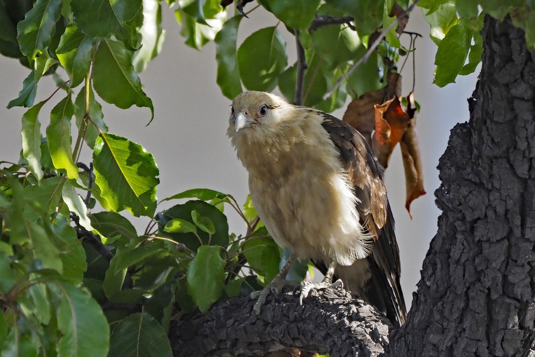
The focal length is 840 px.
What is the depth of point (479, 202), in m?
0.756
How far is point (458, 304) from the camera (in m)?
0.778
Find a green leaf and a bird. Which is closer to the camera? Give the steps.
Green leaf: pixel (61, 137), depth ≈ 86.5 cm
Bird: pixel (320, 198), depth ≈ 108.7 cm
Comparison: 86.5 < 108.7
Closer to the camera: green leaf
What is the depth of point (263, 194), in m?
1.131
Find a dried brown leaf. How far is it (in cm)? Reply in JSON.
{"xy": [411, 158], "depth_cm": 112.4}
